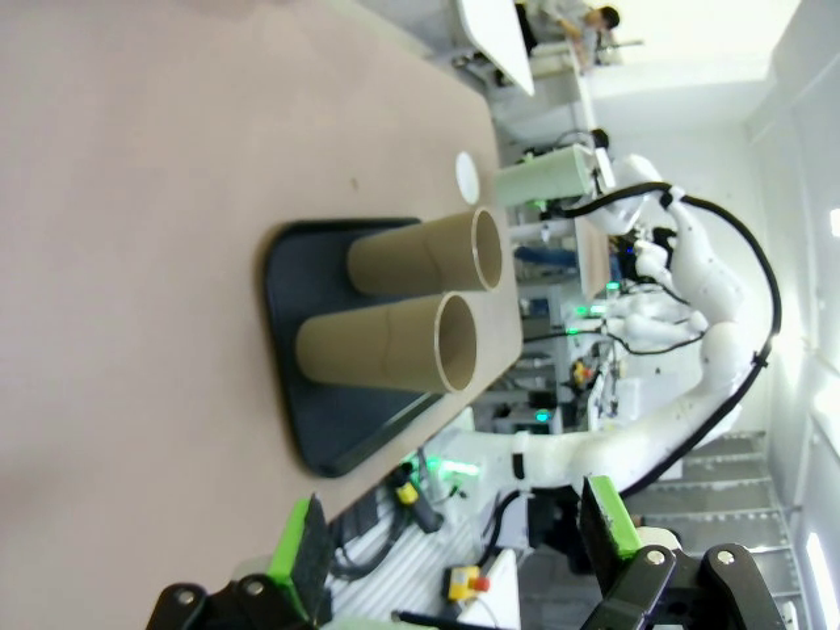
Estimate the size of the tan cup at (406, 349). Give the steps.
True size ≈ 16.8 cm
Edge pixels: (299, 366), (476, 338)
Size in pixels = √((476 − 299)² + (366 − 338)²) = 179 px
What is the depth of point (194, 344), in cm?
35.1
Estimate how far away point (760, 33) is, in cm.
264.6
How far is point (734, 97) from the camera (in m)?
3.132
